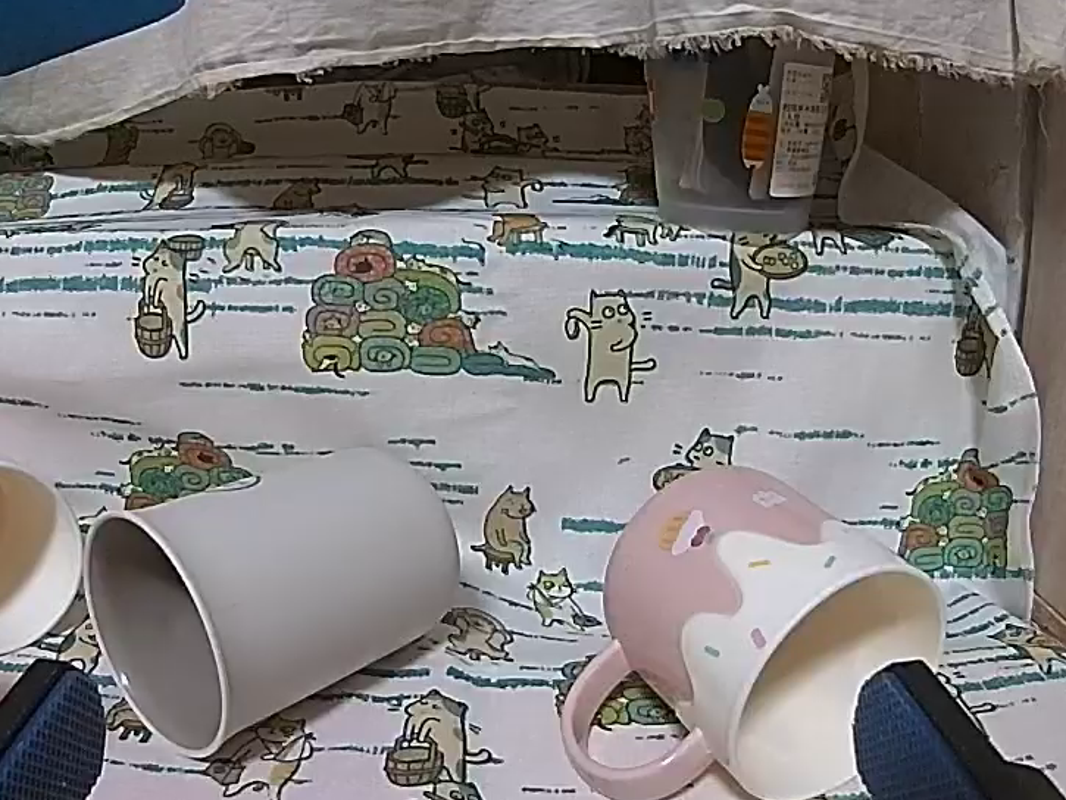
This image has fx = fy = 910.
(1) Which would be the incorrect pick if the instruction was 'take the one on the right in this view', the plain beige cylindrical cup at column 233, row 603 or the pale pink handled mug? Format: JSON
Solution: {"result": "the plain beige cylindrical cup"}
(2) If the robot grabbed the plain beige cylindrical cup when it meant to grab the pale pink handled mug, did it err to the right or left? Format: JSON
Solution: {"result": "left"}
